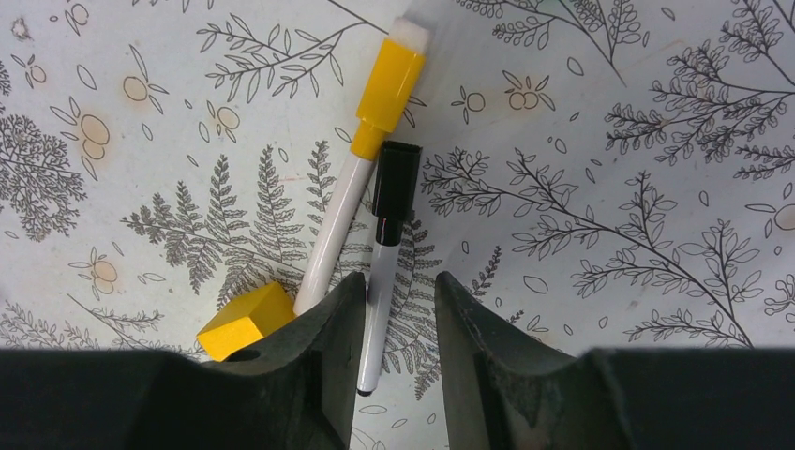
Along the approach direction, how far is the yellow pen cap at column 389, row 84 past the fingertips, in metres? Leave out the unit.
0.026
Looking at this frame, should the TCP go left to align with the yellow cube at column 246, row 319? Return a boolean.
True
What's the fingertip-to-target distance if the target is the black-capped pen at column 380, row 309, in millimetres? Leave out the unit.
15
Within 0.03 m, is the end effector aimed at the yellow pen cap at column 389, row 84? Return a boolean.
False
